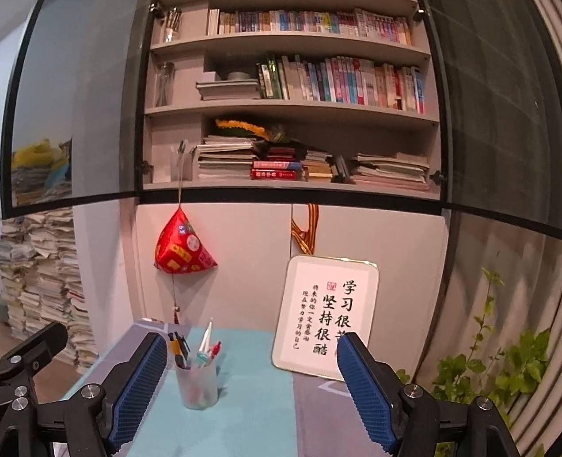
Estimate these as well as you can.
<question>Tell me how far into the scene the spot at pixel (355,416) sits, measured from the camera. Give it in centimeters.</question>
<answer>37.1 cm</answer>
<question>Say the depth of the spot at pixel (312,397). Give it in centimeters.</question>
<answer>42.1 cm</answer>
<question>Along the viewing direction, how far away is the spot at pixel (434,190) in centimeters?</question>
<answer>84.2 cm</answer>
